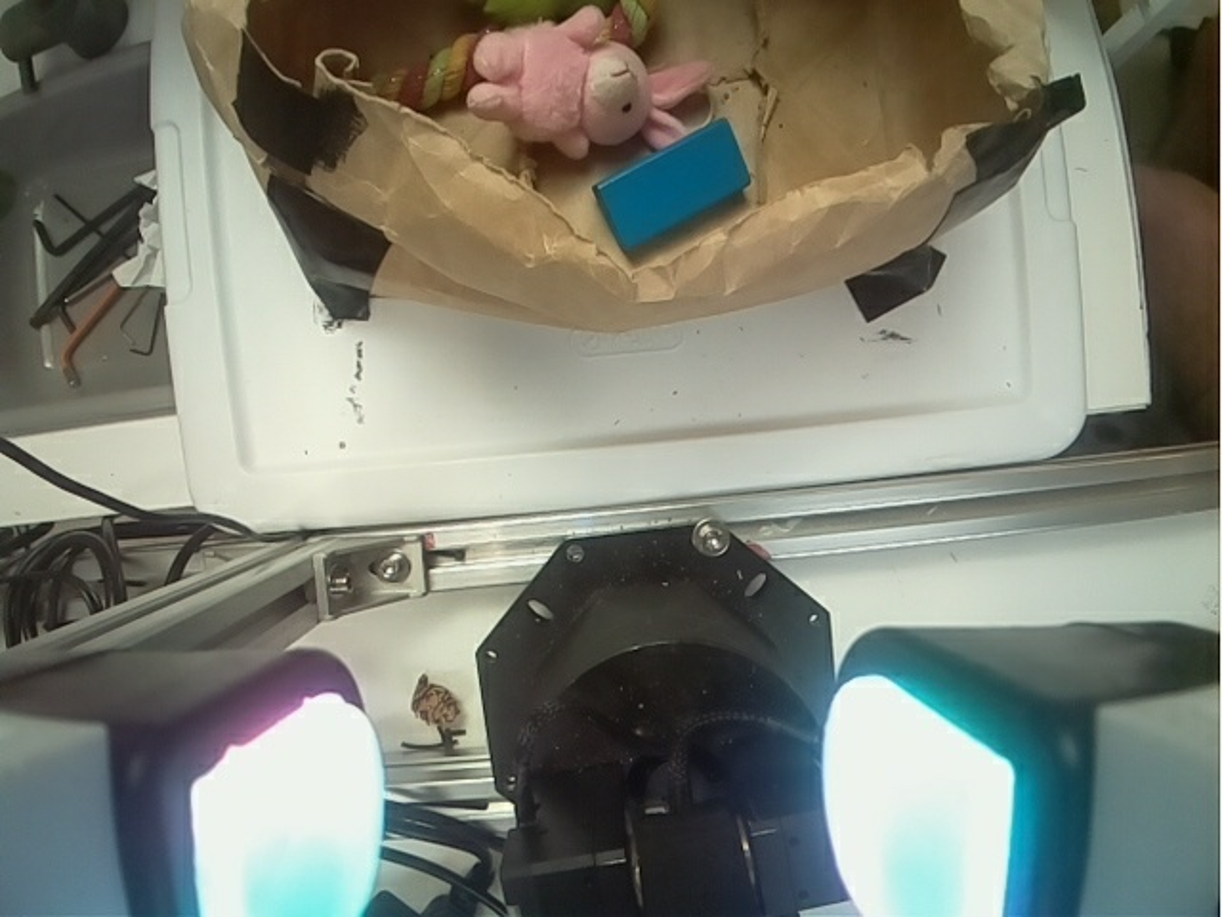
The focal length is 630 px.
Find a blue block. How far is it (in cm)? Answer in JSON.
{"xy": [671, 188], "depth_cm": 27.1}
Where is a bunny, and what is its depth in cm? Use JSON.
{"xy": [575, 85], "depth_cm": 24.7}
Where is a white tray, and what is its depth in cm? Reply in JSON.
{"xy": [631, 413], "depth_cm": 29.9}
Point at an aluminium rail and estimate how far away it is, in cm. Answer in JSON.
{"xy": [804, 520], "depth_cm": 29.6}
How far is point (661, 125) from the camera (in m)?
0.28
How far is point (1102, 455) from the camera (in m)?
0.29
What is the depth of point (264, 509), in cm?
30.8
